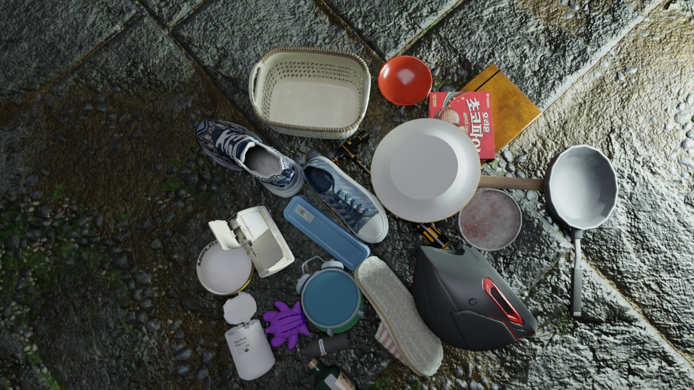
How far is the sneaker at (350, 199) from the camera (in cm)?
104.6
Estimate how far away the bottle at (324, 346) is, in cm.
101.6
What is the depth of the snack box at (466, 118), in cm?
108.8
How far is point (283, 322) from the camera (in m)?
0.990
